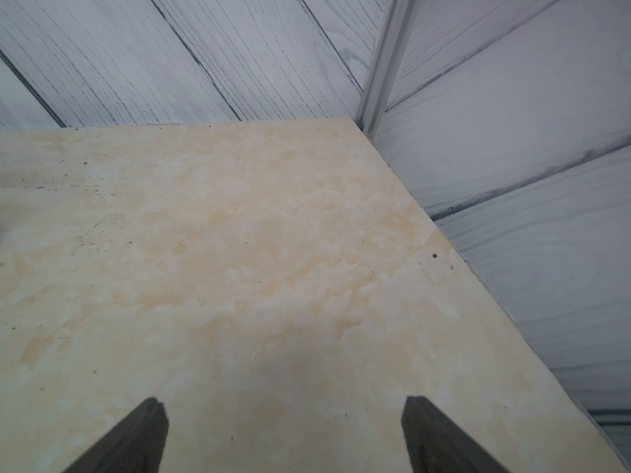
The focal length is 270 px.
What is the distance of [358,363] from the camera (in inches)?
7.08

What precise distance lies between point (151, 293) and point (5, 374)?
8.7 cm

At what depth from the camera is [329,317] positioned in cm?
19.7

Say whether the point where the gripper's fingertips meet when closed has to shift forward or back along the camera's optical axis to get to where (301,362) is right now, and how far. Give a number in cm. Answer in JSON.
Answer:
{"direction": "forward", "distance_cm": 8.0}

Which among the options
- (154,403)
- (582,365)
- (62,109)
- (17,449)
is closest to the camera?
(154,403)

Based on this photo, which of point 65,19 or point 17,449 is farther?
point 65,19

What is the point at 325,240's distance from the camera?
24.3 cm

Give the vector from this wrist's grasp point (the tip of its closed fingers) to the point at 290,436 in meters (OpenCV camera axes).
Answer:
(-0.005, 0.052, 0.053)

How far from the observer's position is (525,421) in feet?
0.585

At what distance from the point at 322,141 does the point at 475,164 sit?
0.594 feet

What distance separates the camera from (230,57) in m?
0.333

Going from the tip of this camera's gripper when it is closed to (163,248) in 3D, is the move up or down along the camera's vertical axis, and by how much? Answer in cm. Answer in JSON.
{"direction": "up", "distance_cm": 4.5}

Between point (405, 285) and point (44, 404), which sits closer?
point (44, 404)

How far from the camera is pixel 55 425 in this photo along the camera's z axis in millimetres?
127

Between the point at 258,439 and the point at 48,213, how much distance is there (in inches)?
9.75

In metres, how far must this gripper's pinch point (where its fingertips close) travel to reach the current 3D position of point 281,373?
0.080

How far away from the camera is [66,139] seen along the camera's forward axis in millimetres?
266

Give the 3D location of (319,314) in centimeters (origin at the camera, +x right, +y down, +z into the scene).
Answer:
(0.2, 5.5, 19.7)

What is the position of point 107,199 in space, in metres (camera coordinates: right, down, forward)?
(-0.197, -0.033, 0.232)

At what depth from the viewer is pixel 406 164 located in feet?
1.203

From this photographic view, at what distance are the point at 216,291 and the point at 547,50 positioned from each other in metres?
0.350

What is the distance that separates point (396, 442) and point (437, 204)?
0.803ft

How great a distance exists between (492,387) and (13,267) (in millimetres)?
351

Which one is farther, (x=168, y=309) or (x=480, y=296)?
(x=480, y=296)

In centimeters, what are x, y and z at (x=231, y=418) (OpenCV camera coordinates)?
(-4.9, 9.8, 14.5)

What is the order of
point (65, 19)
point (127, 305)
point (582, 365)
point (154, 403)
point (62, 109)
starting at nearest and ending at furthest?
point (154, 403), point (127, 305), point (582, 365), point (65, 19), point (62, 109)

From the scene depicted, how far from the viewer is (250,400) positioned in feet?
0.502
